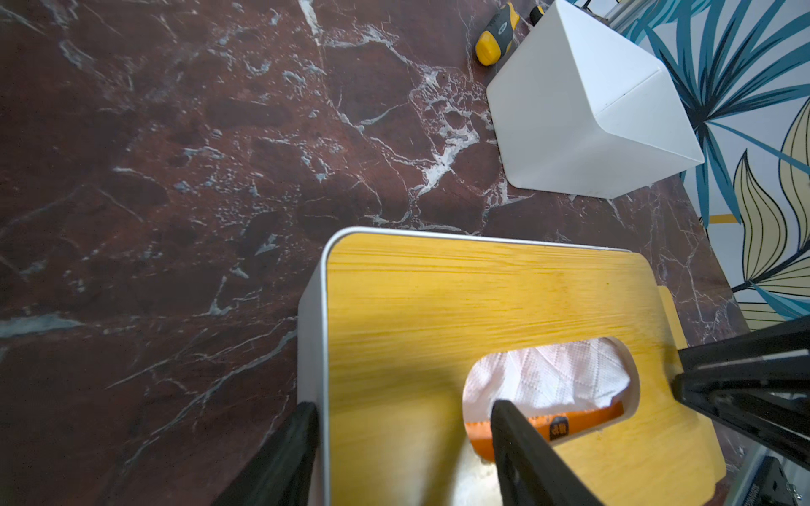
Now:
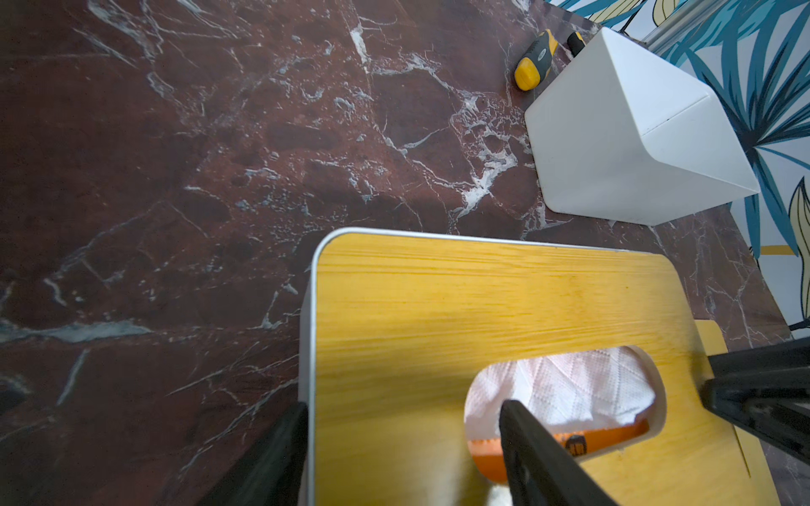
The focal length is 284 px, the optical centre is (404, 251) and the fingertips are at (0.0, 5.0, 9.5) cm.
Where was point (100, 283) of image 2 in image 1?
[16, 275]
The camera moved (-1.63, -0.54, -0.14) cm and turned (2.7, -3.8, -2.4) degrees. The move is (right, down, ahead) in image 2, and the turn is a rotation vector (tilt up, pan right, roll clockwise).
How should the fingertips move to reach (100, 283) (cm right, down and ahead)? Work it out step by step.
In image 1: (16, 275)
Lens distortion: small
Corrected for the turn = (16, 275) rotated by (-2.7, 3.8, 2.4) degrees = (64, 271)
Disparity in x = 64 - 100 = -36 px
Pixels from centre = 64 - 404 = -340 px
Depth = (focal length · move right - pixels from centre · move ahead) / disparity = (284 · (-1.63) - (-340) · (-0.14)) / (-36) = (-462.92 - 47.6) / (-36) = -510.52 / (-36) = 14.2 cm
Right of the camera = (x - centre x) · depth / focal length = (100 - 404) · 14.2 / 284 = -15.2 cm
Down from the camera = (y - centre y) · depth / focal length = (283 - 251) · 14.2 / 284 = 1.6 cm
Offset = (right, down, depth) - fingertips = (-15.2, 1.6, 14.2) - (0.0, 5.0, 9.5) = (-15.2, -3.4, 4.7) cm
Between the fingers? no
